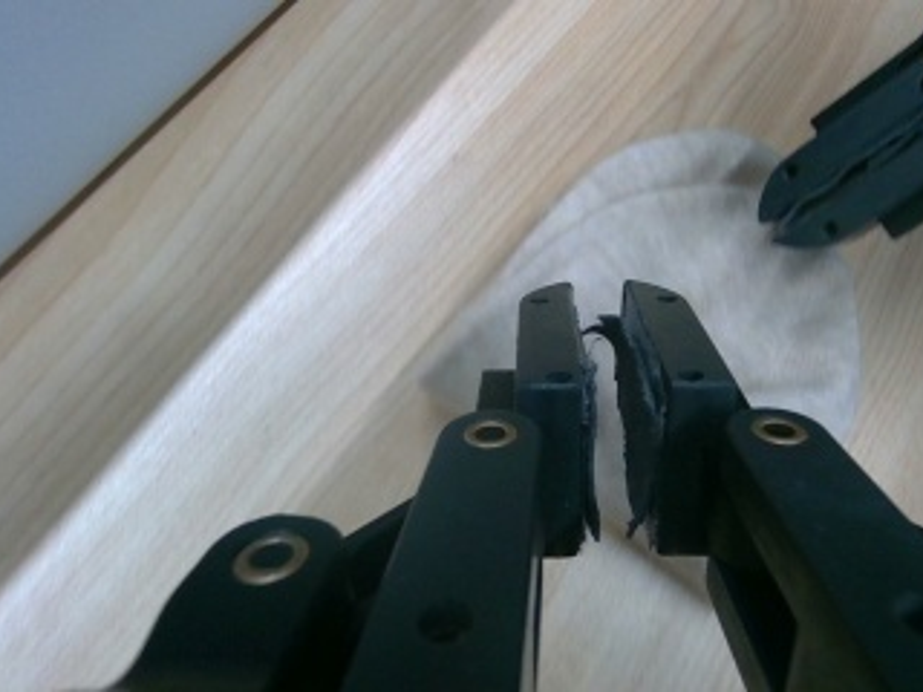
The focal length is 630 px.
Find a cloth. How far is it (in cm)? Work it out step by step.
Location: (771, 333)
Edges: (505, 265), (853, 290)
Size in pixels = sqrt((853 - 505)^2 + (290 - 265)^2) = 349 px
True size ≈ 8.4 cm
Distance = focal length * true size / size in pixels = 630 * 8.4 / 349 = 15.2 cm
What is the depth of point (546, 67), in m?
0.175
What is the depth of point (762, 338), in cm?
14.3
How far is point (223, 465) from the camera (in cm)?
13.1
